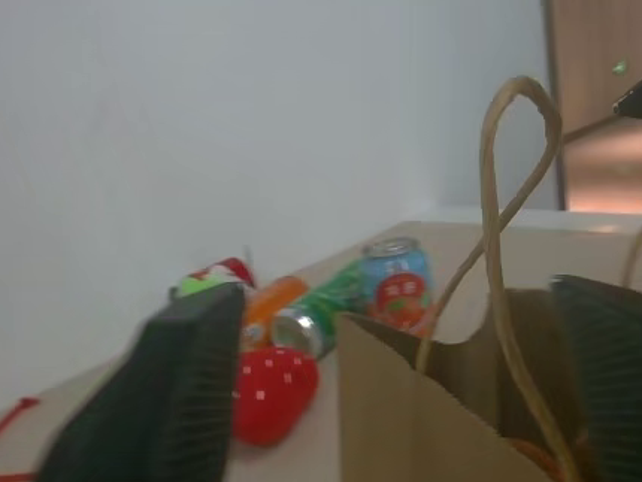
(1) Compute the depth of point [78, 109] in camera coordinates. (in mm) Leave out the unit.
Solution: 626
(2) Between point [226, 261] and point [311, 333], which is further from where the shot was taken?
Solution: point [226, 261]
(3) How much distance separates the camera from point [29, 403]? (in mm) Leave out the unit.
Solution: 582
